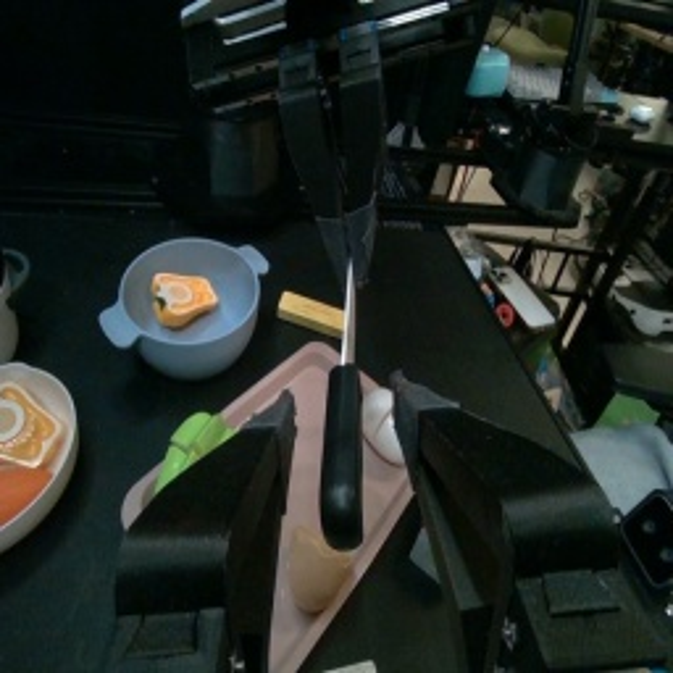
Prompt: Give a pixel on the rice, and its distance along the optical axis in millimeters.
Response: I'd need a view that shows the rice, and this one doesn't.

Prompt: Range to the pink board located at (x=303, y=464) in millimeters? Tell me briefly.
Response: 339 mm from the camera.

